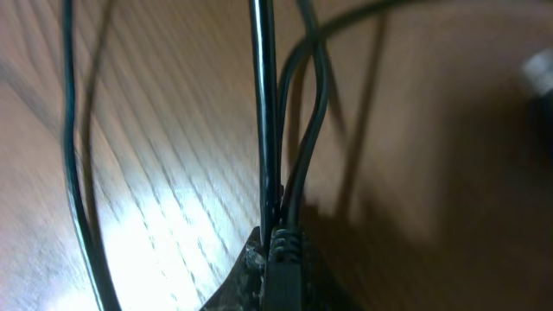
Q: Compute the depth of the spot at (99, 123) in camera coordinates.
[a] 15 mm
[b] 62 mm
[c] 30 mm
[d] 127 mm
A: [d]
Q: Compute the depth of the spot at (125, 22) in camera coordinates.
[a] 238 mm
[b] 774 mm
[c] 132 mm
[d] 429 mm
A: [c]
Q: Compute the depth of the spot at (551, 142) in camera coordinates.
[a] 104 mm
[b] 355 mm
[c] 235 mm
[d] 156 mm
A: [a]
Q: Compute the depth of the spot at (218, 157) in camera coordinates.
[a] 118 mm
[b] 68 mm
A: [a]
Q: Compute the depth of the spot at (60, 268) in camera coordinates.
[a] 120 mm
[b] 244 mm
[c] 347 mm
[d] 171 mm
A: [a]
Q: Compute the depth of the spot at (378, 153) in camera coordinates.
[a] 155 mm
[b] 111 mm
[c] 218 mm
[d] 305 mm
A: [b]
Q: Need depth of the spot at (468, 185) from the camera.
[a] 47 mm
[b] 32 mm
[c] 71 mm
[d] 105 mm
A: [d]
